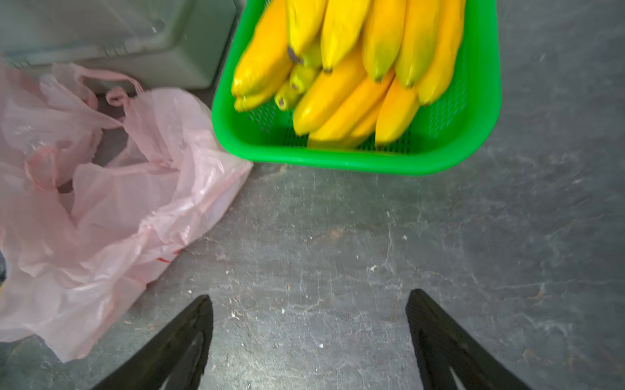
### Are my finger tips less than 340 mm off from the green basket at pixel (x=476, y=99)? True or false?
True

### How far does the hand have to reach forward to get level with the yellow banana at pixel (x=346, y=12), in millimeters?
141

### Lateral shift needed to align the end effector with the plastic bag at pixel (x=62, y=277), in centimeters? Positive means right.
-23.2

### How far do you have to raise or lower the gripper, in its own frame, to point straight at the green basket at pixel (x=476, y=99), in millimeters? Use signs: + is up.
69

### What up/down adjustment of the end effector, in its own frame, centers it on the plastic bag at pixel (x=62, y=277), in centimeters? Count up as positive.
-7.4

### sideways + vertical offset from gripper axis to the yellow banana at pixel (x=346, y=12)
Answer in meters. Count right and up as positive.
0.027, 0.125

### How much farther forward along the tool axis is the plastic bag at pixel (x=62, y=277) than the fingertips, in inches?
3.3

